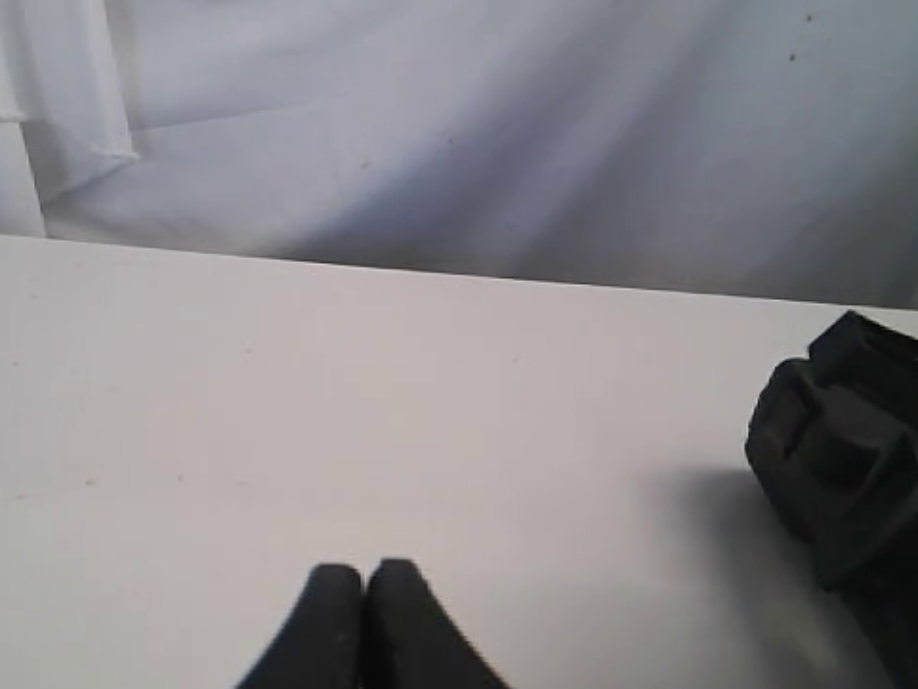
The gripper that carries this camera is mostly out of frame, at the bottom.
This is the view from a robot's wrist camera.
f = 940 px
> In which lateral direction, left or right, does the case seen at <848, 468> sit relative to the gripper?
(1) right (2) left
1
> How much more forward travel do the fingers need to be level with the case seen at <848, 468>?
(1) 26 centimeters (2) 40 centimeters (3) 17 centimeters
1
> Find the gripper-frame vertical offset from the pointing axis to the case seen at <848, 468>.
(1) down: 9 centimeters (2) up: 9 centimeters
1
